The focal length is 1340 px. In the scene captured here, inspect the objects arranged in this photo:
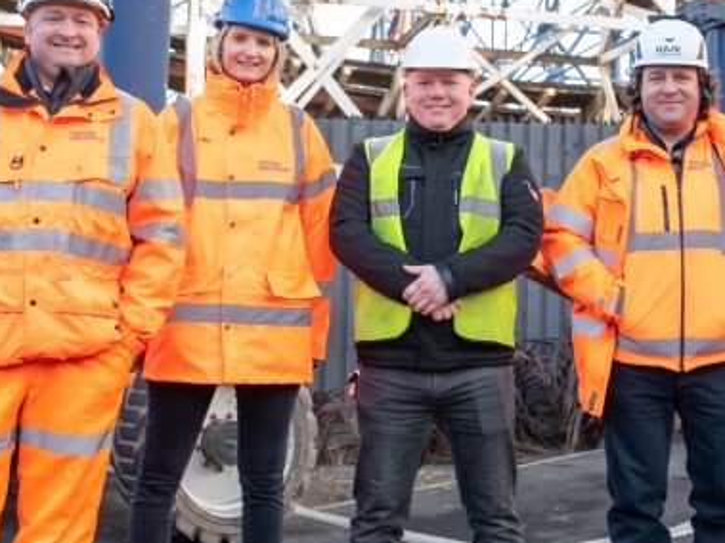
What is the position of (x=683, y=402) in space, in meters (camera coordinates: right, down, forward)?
(0.97, 0.39, 4.06)

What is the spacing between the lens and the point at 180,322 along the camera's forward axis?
3.98 metres

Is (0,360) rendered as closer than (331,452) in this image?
Yes

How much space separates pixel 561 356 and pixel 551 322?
75 centimetres

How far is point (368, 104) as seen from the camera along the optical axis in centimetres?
1750

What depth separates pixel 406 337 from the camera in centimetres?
403

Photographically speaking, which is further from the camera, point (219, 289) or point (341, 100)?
point (341, 100)

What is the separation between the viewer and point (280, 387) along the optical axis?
407 cm

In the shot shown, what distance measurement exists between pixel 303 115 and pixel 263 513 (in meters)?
1.27

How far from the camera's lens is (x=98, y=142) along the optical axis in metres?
3.74

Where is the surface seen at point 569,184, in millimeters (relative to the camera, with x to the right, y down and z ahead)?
(667, -281, 4288)

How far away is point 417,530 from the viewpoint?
248 inches

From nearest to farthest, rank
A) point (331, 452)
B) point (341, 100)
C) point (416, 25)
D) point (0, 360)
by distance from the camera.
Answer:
point (0, 360) → point (331, 452) → point (341, 100) → point (416, 25)

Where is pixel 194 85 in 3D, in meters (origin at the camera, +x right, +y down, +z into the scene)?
(-1.45, -1.62, 11.59)

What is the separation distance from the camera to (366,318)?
160 inches

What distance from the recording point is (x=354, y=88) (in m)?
16.8

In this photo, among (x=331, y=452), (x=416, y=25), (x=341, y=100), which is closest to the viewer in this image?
(x=331, y=452)

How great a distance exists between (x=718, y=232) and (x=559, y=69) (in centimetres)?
1952

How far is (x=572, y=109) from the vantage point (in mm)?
18270

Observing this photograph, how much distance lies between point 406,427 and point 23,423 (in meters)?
1.10

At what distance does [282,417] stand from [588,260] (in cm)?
105

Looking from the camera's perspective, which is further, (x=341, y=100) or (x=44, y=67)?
(x=341, y=100)

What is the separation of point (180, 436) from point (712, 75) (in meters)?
2.01
